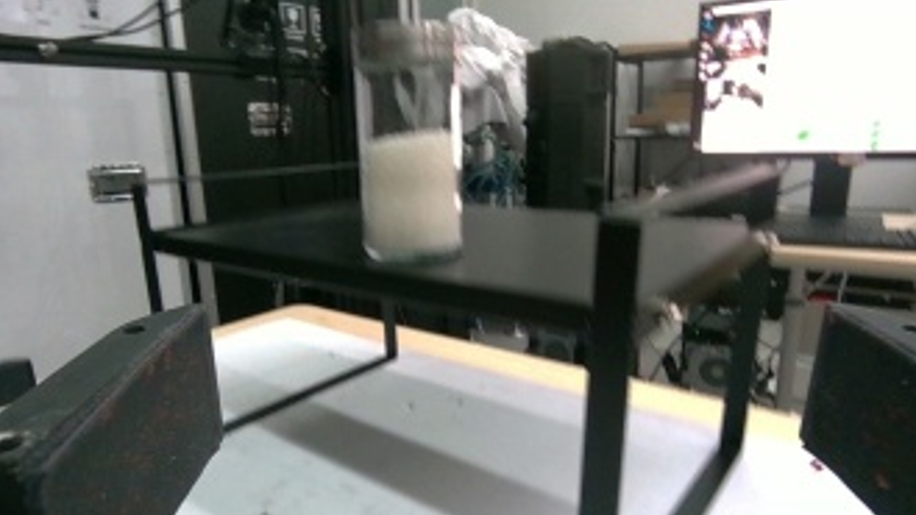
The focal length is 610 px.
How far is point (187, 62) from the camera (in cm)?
115.7
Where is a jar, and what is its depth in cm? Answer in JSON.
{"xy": [407, 84], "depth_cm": 25.4}
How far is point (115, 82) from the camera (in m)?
1.74
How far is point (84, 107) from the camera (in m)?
1.68
